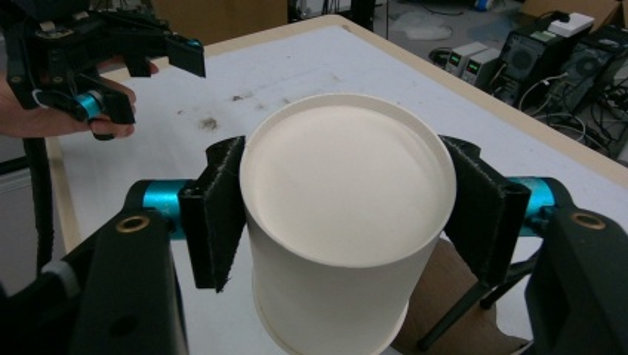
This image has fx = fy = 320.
**How much farther from the camera is the spot at (98, 17) than the white paper cup at pixel (344, 222), in mm? Roughly is fine. Spell it out.**
one hundred eighty-five millimetres

**The spot at (436, 59) is how far from the camera, in mm? Roughly is fine. Spell it out.**
one thousand eight hundred seventy-one millimetres

**in the picture how much farther away the spot at (21, 235) is than the spot at (625, 188)
Report lengths in mm. Roughly is fine. Spell it out.**
six hundred ninety-five millimetres

**In this picture, how far from the camera is the spot at (323, 85), in mm? Roughly is fine. Spell it out.**
four hundred ninety-two millimetres

**From this vantage point, how far off is the spot at (54, 299), in mm? Roughly is fine. Spell it out.**
sixty-one millimetres

